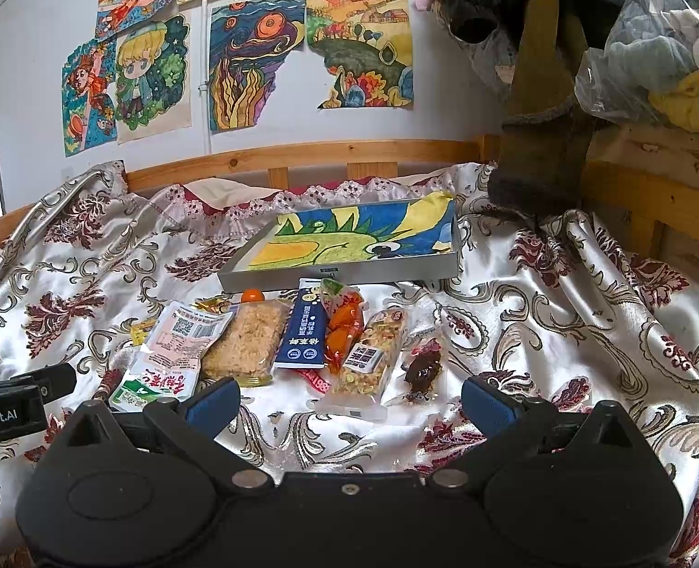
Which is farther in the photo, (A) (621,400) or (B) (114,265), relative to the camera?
(B) (114,265)

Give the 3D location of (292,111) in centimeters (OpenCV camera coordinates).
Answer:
(-14.4, -43.5, 77.6)

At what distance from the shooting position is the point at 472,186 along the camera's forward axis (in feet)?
1.903

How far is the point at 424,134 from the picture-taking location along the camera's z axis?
2.618 ft

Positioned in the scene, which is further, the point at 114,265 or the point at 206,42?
the point at 206,42

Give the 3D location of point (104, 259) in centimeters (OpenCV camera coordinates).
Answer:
(-50.3, -5.5, 57.2)

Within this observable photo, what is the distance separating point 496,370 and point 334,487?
28.6 cm

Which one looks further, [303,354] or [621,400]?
[303,354]

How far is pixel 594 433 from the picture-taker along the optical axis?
6.1cm

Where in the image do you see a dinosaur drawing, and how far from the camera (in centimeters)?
[339, 245], 58.0 centimeters

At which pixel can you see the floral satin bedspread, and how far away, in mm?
[553,330], 312 mm

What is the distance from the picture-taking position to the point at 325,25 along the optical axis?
681 mm

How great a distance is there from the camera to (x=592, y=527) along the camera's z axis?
0.033m

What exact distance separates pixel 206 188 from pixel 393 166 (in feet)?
1.461

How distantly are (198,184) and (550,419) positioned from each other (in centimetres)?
82.9

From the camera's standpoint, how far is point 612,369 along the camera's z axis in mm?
230

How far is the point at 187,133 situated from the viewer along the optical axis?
30.81 inches

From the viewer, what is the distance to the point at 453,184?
650 millimetres

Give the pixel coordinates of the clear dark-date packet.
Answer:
(421,366)

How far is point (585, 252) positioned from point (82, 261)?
80.2 cm
